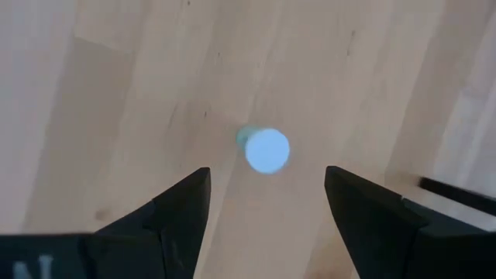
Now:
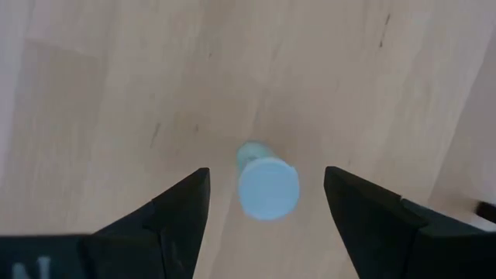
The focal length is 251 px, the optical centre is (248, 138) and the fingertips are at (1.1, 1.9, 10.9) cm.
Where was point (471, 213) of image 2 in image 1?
[417, 187]
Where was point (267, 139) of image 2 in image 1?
[261, 124]
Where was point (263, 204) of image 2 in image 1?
[265, 160]
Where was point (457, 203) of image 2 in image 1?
[405, 179]
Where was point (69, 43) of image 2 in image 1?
[106, 41]
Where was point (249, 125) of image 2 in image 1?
[247, 112]
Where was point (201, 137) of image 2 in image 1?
[208, 122]
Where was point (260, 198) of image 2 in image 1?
[263, 156]
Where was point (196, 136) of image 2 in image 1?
[204, 122]
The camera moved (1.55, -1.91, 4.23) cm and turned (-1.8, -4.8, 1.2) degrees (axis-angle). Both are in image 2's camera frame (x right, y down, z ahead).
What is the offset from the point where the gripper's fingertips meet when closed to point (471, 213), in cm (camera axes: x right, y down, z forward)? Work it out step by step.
In image 1: (417, 187)
Lens distortion: small
Corrected for the turn = (417, 187) rotated by (1.8, 4.8, -1.2) degrees = (449, 178)
Parallax in y = 178 − 213 = -35 px
Pixels from centre = 178 − 138 = 40 px
Depth = (focal length × move down − pixels from centre × move ahead) / parallax = (251 × (-1.91) − 40 × 4.23) / (-35) = (-479.41 − 169.2) / (-35) = -648.61 / (-35) = 18.5 cm
Right of the camera ≈ 16.6 cm
Down from the camera ≈ 5.6 cm
Offset = (right, down, depth) − fingertips = (16.6, 5.6, 18.5) − (1.1, 1.9, 10.9) = (15.5, 3.7, 7.6) cm
Between the fingers? no
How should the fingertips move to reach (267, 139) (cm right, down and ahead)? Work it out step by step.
In image 1: (261, 124)
Lens distortion: small
Corrected for the turn = (261, 124) rotated by (1.8, 4.8, -1.2) degrees = (282, 115)
Parallax in y = 115 − 139 = -24 px
Pixels from centre = 115 − 138 = -23 px
Depth = (focal length × move down − pixels from centre × move ahead) / parallax = (251 × (-1.91) − (-23) × 4.23) / (-24) = (-479.41 − (-97.29)) / (-24) = -382.12 / (-24) = 15.9 cm
Right of the camera = (x − centre x) × depth / focal length = (267 − 248) × 15.9 / 251 = 1.2 cm
Down from the camera = (y − centre y) × depth / focal length = (139 − 138) × 15.9 / 251 = 0.1 cm
Offset = (right, down, depth) − fingertips = (1.2, 0.1, 15.9) − (1.1, 1.9, 10.9) = (0.1, -1.8, 5.0) cm
Between the fingers? no
